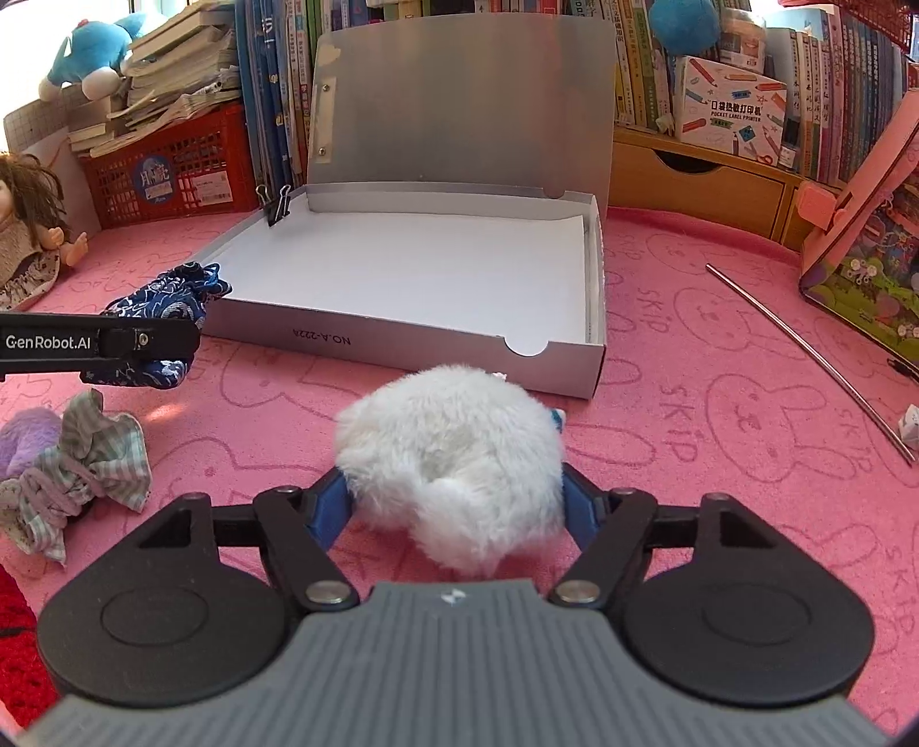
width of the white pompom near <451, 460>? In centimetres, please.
6.7 centimetres

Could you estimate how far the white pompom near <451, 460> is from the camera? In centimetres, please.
12.4 centimetres

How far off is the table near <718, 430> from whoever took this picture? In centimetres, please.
19.1 centimetres

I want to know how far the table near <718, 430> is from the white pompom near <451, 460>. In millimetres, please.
154 millimetres

